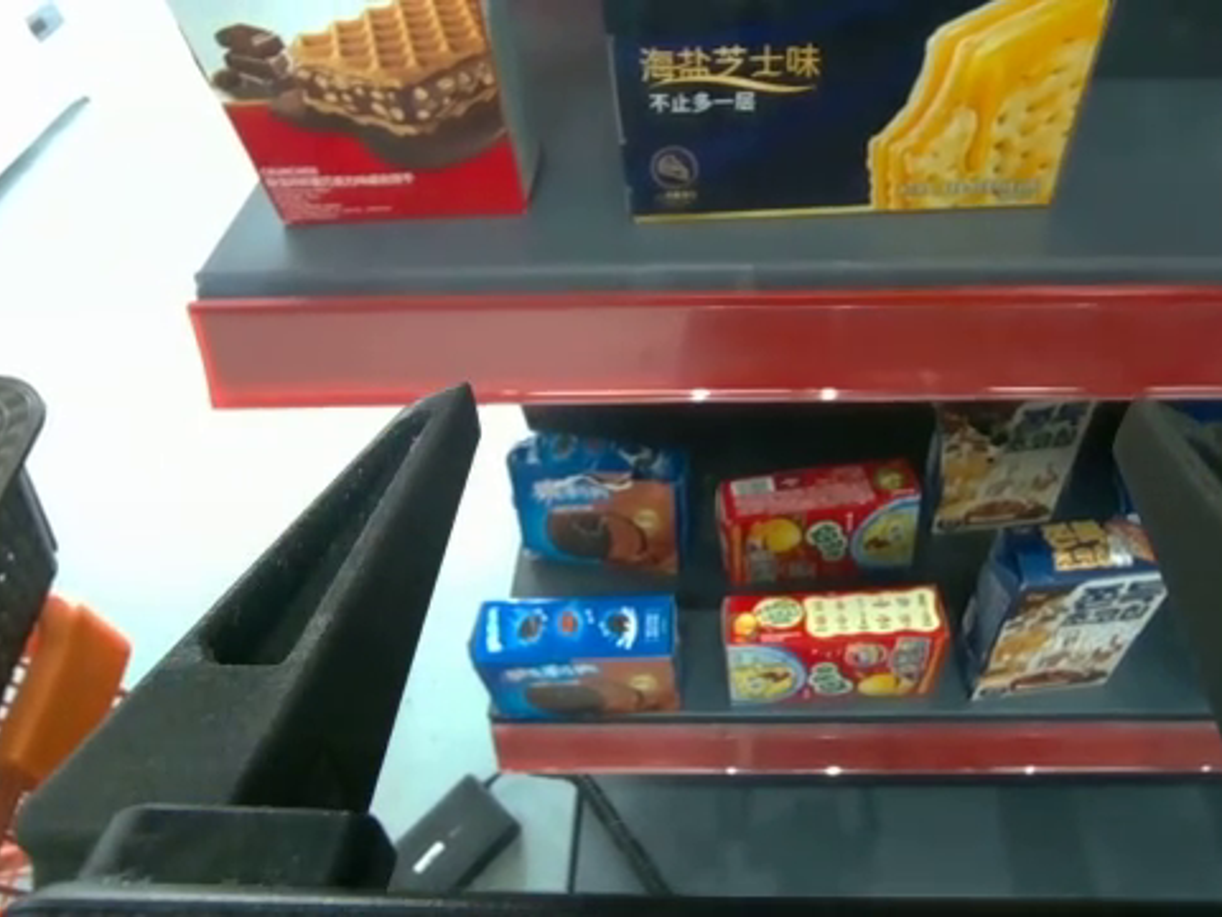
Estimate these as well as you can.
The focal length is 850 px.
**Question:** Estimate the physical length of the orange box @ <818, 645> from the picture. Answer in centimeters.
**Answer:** Approx. 14.6 cm.

